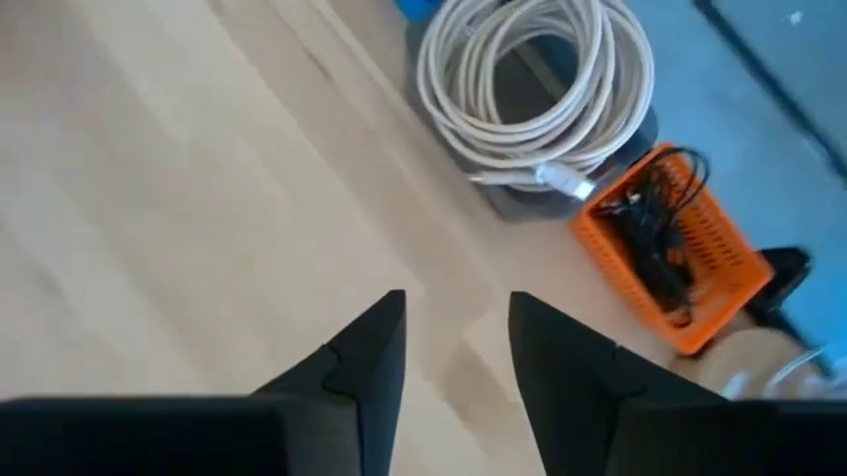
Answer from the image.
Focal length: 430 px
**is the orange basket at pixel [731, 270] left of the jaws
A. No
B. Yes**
A

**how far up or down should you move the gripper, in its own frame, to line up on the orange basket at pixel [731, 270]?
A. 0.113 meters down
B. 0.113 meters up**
A

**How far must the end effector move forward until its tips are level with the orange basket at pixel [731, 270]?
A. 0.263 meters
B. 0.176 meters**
A

